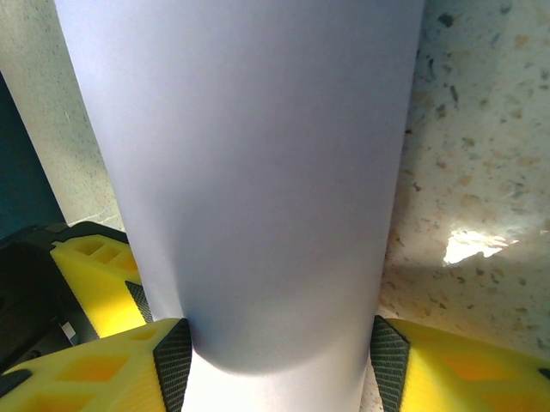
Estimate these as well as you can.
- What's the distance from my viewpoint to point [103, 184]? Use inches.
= 12.0
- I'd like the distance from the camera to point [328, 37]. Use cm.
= 5.1
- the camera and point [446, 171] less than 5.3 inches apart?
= Yes.
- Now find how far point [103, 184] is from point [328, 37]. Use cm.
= 30.3
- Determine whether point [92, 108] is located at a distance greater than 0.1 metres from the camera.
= No.
